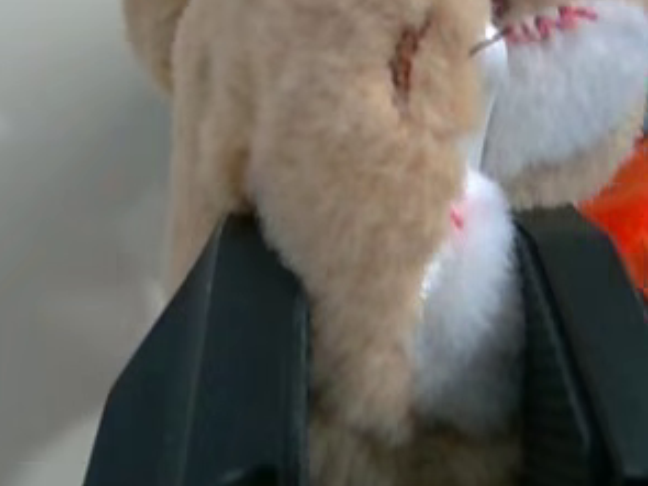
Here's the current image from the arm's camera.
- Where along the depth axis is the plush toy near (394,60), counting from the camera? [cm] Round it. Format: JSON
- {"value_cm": 7}
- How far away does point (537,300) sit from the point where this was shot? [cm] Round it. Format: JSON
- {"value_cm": 7}
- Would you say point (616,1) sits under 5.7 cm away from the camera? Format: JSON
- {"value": false}
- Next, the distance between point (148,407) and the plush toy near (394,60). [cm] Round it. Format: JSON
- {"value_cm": 3}
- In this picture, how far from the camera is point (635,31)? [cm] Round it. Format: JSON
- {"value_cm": 8}
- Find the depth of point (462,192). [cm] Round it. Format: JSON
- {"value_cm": 7}
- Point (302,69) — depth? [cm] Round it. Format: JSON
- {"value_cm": 7}
